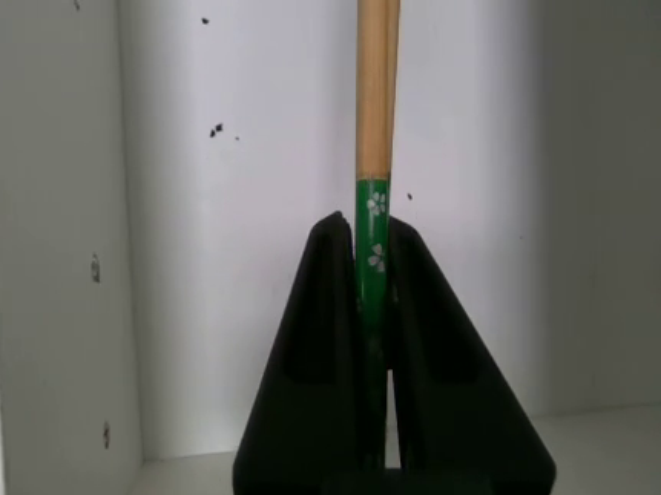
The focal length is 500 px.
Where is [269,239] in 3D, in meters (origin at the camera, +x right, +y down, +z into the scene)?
(-0.030, -0.004, 0.245)

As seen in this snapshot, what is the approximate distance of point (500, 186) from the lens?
255 mm

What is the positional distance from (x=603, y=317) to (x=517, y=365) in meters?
0.053

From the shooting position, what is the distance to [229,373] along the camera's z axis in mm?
248

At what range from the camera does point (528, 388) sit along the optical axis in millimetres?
260

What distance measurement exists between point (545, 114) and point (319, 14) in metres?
0.125

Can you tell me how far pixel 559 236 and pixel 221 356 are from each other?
0.183 metres

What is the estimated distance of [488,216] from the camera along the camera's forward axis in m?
0.256

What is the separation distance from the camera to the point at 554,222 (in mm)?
258

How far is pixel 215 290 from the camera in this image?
0.246m

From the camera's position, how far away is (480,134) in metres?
0.253

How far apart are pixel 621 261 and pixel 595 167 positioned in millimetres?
51

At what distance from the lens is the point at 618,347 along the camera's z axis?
0.864 ft

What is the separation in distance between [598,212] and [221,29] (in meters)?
0.212

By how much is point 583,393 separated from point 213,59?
0.834 feet

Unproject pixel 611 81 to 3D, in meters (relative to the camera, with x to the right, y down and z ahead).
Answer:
(0.145, -0.086, 0.257)

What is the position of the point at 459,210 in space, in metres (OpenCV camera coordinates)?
(0.065, -0.019, 0.254)

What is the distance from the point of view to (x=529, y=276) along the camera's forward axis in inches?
10.18
